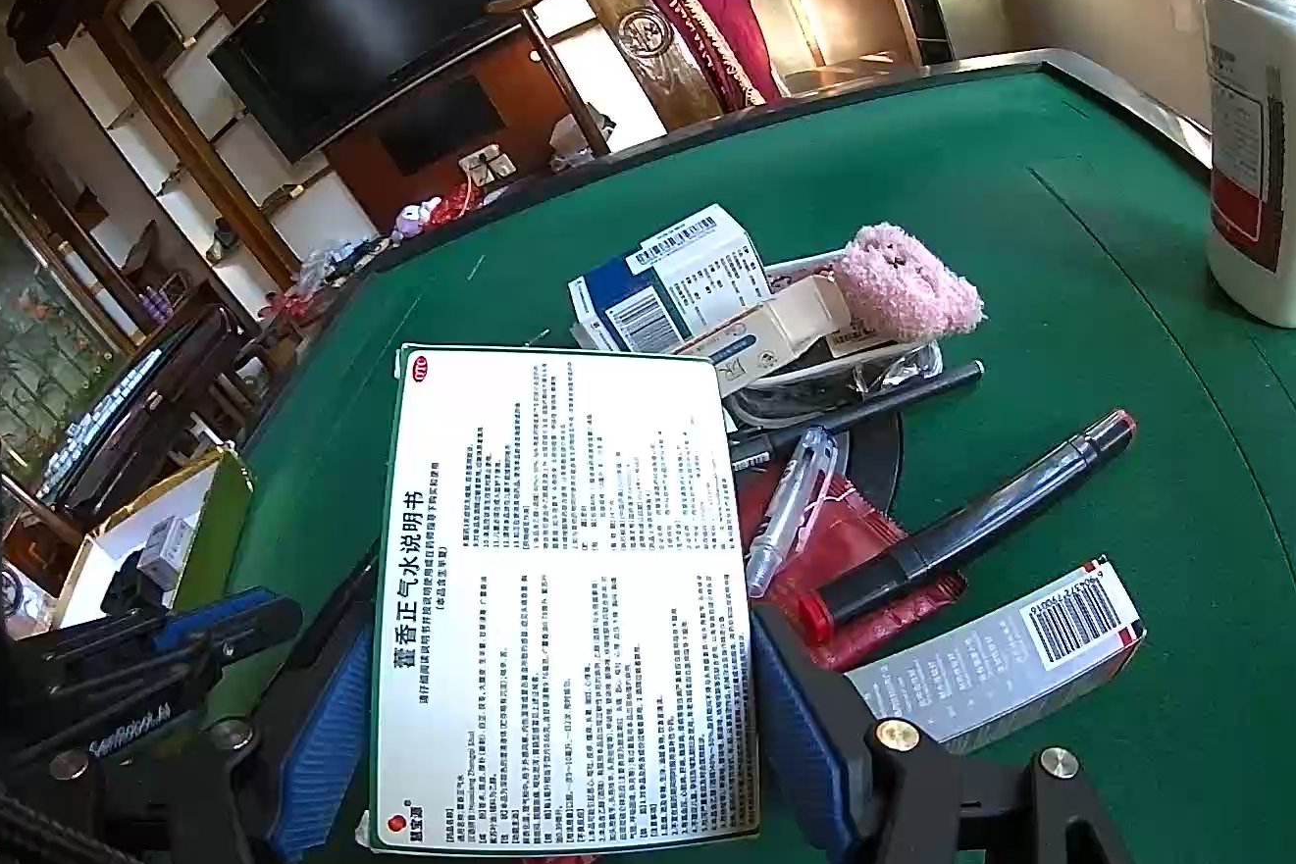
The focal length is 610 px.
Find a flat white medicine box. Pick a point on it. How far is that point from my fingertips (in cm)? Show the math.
Where the fingertips would meet: pixel (564, 628), depth ≈ 12.9 cm
Flat white medicine box: pixel (566, 590), depth ≈ 10.6 cm
Ahead = object depth - fingertip depth = 10.6 - 12.9 = -2.3 cm
Right of the fingertips ≈ 0.0 cm
Down from the fingertips ≈ -1.3 cm
Distance = sqrt(ahead^2 + right^2 + down^2) = sqrt((-2.3)^2 + 0.0^2 + (-1.3)^2) = 2.6 cm
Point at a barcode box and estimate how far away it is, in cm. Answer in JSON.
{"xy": [1012, 654], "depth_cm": 11.1}
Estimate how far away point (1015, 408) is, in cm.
18.4
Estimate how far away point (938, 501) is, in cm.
18.1
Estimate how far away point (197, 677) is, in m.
0.169
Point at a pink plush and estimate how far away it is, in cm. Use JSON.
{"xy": [909, 291], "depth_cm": 18.0}
